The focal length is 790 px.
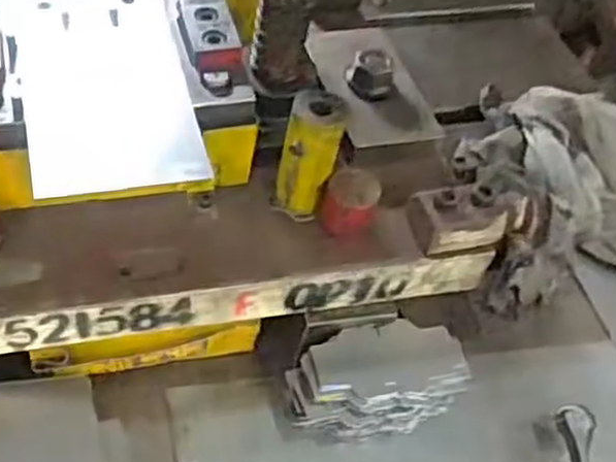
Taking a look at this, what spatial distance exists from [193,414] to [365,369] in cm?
14.7

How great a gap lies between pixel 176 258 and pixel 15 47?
0.674ft

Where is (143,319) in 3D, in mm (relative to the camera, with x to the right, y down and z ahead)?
(-125, 66, 581)

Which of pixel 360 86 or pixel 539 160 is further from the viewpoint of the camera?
pixel 539 160

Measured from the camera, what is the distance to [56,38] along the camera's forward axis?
59.6 centimetres

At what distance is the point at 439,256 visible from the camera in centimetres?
64.1

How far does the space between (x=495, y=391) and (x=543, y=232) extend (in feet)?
0.658

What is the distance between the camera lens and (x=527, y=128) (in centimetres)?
88.3

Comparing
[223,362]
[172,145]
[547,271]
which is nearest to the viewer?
[172,145]

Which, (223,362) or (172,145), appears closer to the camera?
(172,145)

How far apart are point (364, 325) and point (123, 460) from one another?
221mm

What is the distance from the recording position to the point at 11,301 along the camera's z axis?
558 mm

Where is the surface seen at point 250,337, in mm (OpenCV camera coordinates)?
(-53, 93, 687)

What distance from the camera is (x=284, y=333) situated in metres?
0.708

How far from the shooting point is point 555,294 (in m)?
0.809

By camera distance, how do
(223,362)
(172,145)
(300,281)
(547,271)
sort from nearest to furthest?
(172,145) → (300,281) → (223,362) → (547,271)

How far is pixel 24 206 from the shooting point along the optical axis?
558 mm

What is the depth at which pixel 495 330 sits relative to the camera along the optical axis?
0.770m

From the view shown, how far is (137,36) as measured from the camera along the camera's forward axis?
60.9 cm

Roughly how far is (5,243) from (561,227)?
535 mm

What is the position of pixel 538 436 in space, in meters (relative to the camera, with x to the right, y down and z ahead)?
(0.185, 0.171, 0.700)

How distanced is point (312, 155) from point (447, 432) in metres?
0.270
